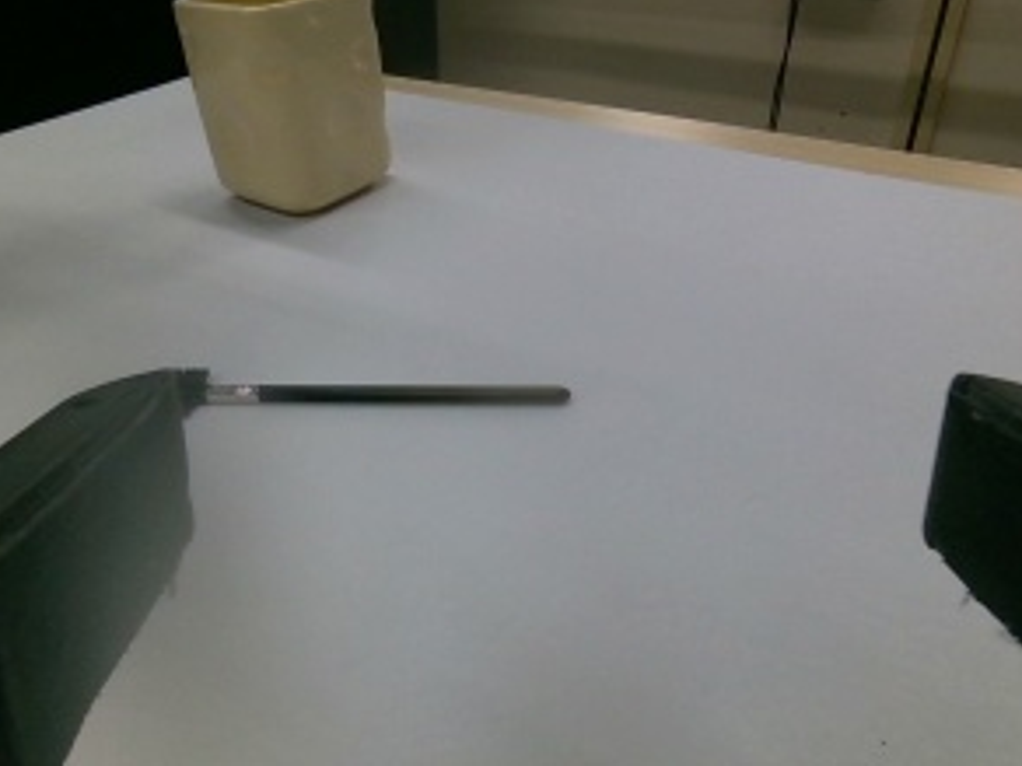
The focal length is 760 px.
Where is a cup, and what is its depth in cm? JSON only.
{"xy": [278, 33], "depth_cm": 36.2}
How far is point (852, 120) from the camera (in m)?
1.405
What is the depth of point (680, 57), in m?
1.517
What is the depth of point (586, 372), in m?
0.286
